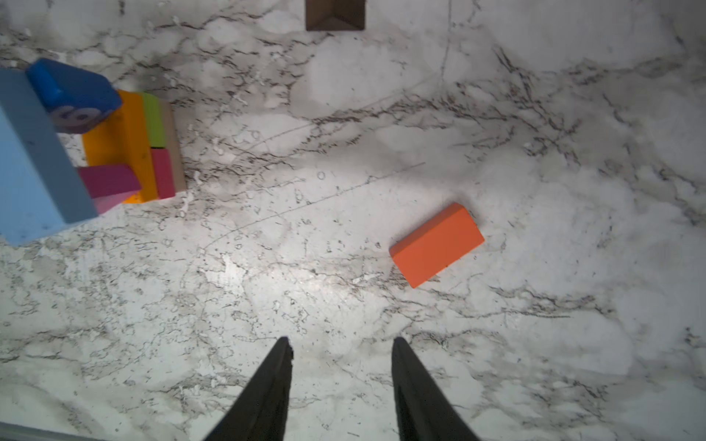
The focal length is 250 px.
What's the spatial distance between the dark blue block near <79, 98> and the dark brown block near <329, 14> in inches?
~5.1 inches.
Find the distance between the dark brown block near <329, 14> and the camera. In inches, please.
~5.7 inches.
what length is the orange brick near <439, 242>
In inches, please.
~2.3 inches.
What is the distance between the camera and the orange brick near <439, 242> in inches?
~6.8 inches.
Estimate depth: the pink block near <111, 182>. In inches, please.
~4.9 inches.
